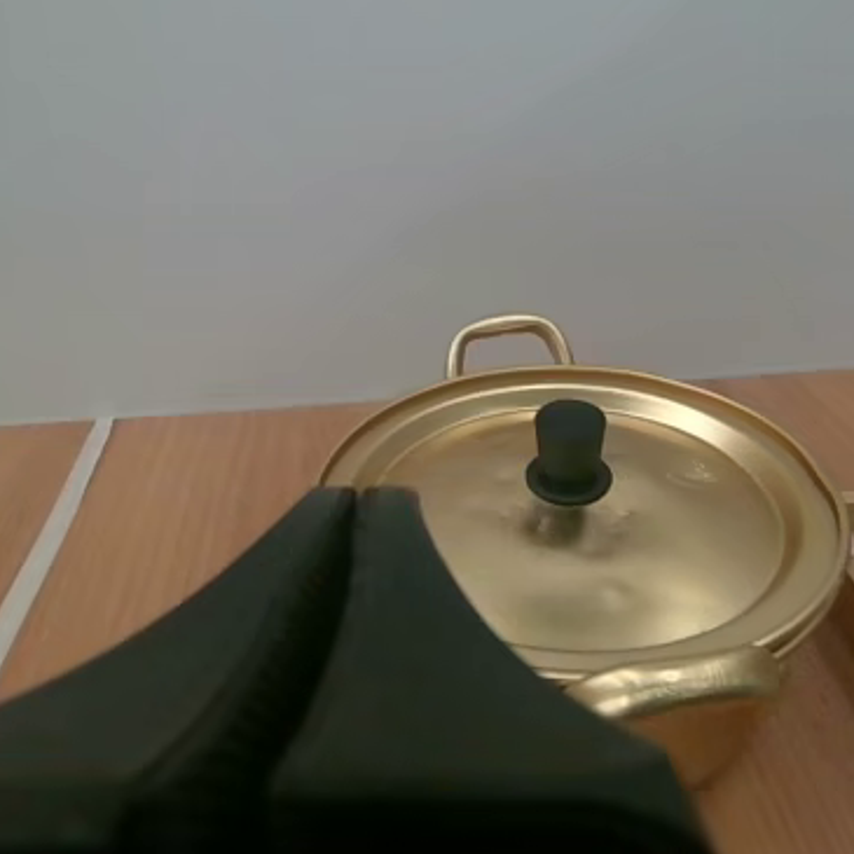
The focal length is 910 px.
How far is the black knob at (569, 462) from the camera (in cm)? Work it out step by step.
True size ≈ 3.3 cm
Endpoints: (569, 401), (569, 506)
Size in pixels = 506 - 401 = 105 px
Depth = focal length × true size / size in pixels = 910 × 3.3 / 105 = 28.6 cm
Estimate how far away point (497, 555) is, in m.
0.267
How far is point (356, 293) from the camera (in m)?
0.478
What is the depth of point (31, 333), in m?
0.472
